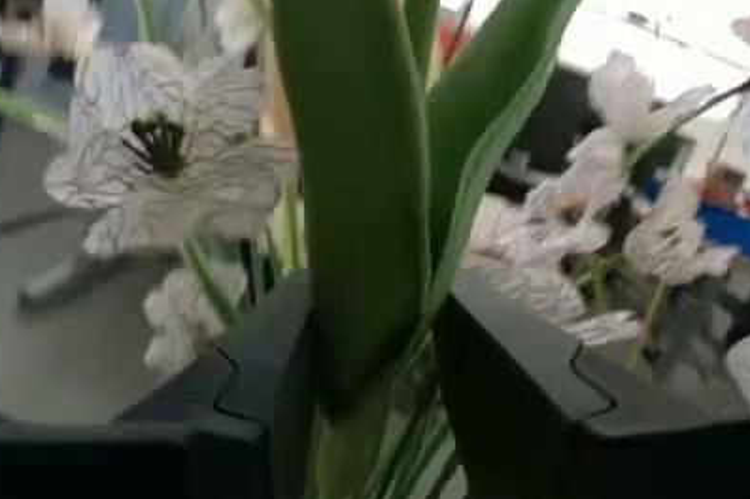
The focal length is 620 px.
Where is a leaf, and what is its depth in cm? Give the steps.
Position in the image: (354, 89)
Opposite edges: (296, 141), (424, 125)
Apparent span = sqrt((424 - 296)^2 + (141 - 125)^2) = 129 px
Actual span ≈ 1.8 cm
Depth = focal length * actual span / apparent span = 620 * 1.8 / 129 = 8.7 cm
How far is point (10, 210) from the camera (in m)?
2.658
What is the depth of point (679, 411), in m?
0.060
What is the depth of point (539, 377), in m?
0.067
